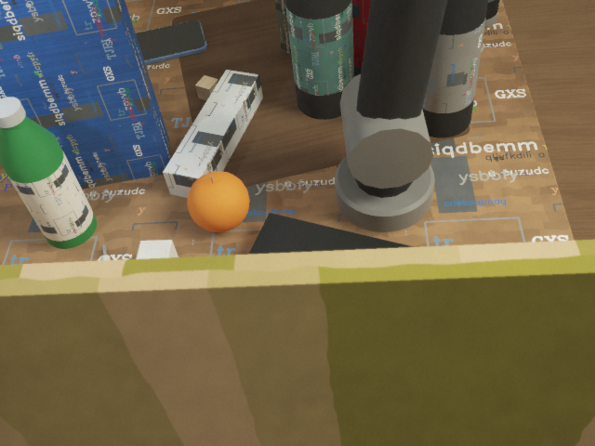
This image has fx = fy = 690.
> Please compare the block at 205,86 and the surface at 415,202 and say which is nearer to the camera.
the surface at 415,202
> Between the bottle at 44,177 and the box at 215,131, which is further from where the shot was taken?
the box
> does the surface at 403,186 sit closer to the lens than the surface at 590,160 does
yes
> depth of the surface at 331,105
about 86.8 cm
